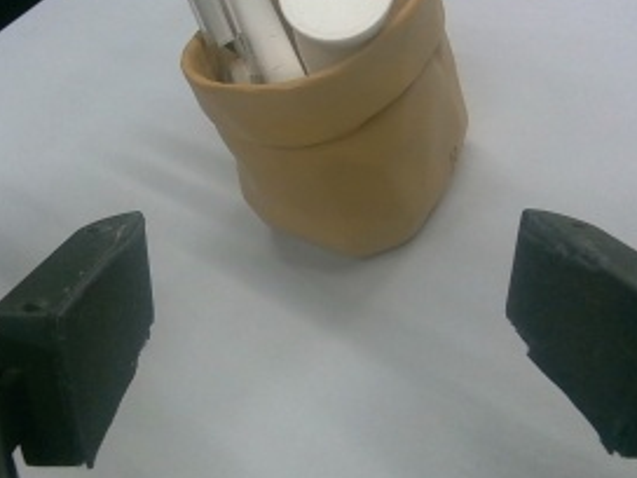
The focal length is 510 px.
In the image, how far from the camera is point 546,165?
0.185 metres

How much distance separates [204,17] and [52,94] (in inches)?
9.02

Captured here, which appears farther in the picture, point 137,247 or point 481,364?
point 481,364

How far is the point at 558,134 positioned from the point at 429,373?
0.344 ft

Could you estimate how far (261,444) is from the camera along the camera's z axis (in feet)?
0.486

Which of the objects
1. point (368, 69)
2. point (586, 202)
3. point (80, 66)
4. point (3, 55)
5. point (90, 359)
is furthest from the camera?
point (3, 55)

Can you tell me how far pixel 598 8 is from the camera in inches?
9.07

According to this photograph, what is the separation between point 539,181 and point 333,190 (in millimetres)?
79

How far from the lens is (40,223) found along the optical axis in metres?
0.244

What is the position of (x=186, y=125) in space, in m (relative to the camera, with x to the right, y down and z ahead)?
(-0.069, -0.059, 0.262)

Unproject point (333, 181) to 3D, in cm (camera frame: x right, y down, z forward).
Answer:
(0.4, -1.6, 14.7)

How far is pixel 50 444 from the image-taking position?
0.069 m

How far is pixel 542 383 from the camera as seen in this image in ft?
0.456

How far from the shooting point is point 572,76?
209 mm

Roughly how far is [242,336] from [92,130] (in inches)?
7.08

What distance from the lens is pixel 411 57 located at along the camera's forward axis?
0.434 ft

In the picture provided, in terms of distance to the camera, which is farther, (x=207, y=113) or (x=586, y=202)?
(x=586, y=202)
